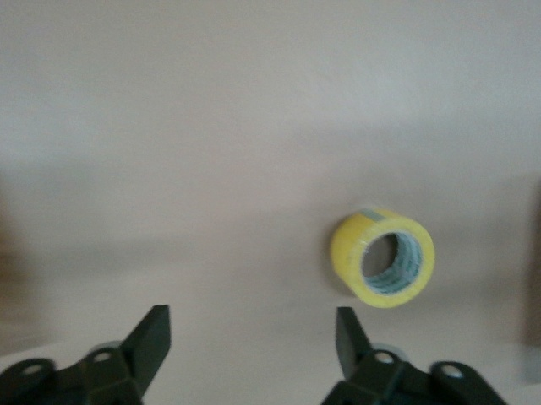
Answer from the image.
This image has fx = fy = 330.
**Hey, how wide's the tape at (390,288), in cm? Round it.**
About 12 cm

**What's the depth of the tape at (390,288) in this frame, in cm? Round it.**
About 39 cm

